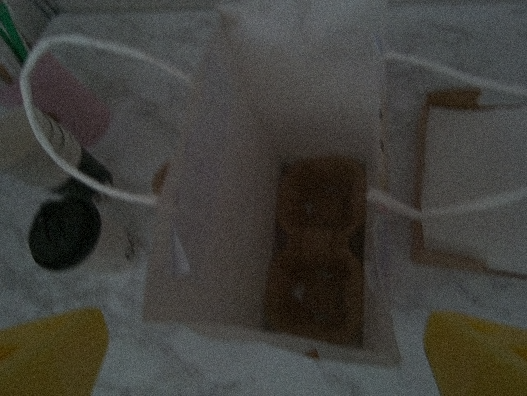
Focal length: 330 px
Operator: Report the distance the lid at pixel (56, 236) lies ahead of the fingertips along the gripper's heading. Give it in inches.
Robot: 9.4 inches.
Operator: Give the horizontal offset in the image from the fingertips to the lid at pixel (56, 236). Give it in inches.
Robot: Left: 9.3 inches.
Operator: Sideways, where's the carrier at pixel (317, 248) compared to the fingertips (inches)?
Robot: Right: 2.3 inches.
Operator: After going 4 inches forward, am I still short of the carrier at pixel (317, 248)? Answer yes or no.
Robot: Yes.
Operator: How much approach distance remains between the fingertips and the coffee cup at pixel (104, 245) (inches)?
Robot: 10.1 inches.
